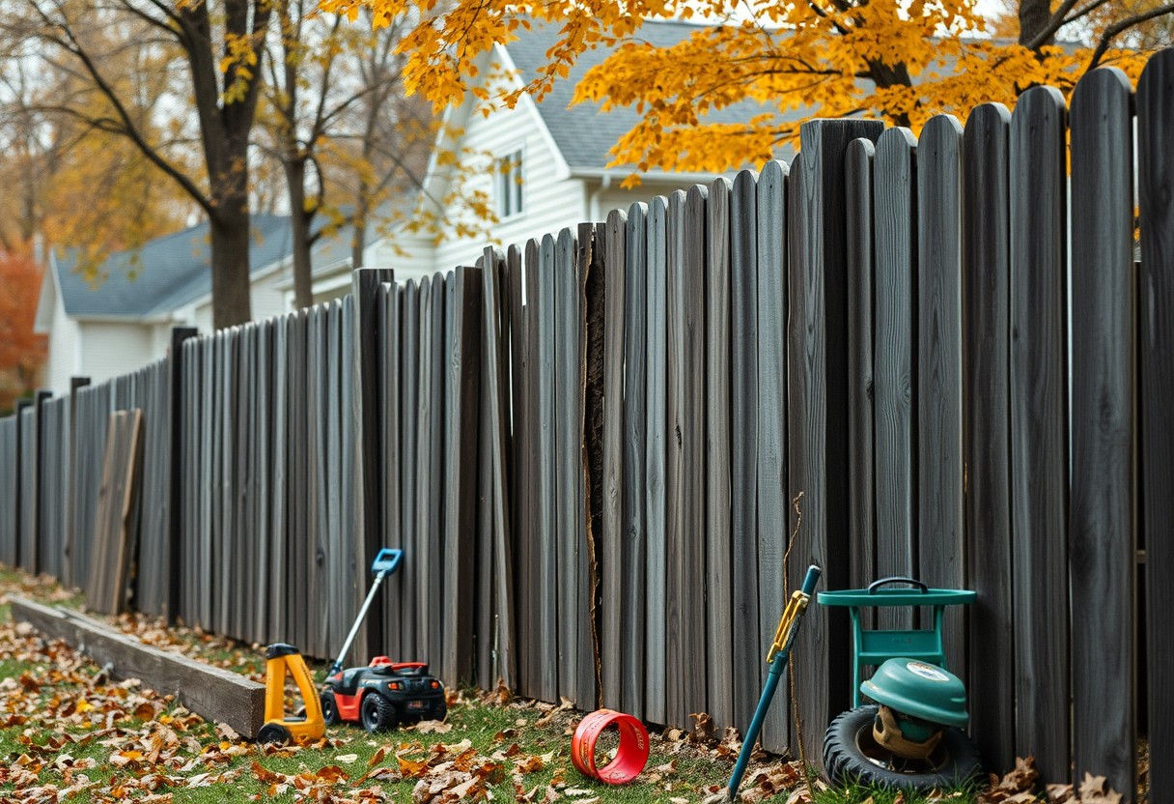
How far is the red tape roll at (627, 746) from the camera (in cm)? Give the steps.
Edges: (570, 746), (649, 746)
True size ~ 27.6 cm
Apparent size = 649 - 570 = 79 px
Focal length ~ 1390 px
Depth = focal length * true size / apparent size = 1390 * 27.6 / 79 = 485.6 cm
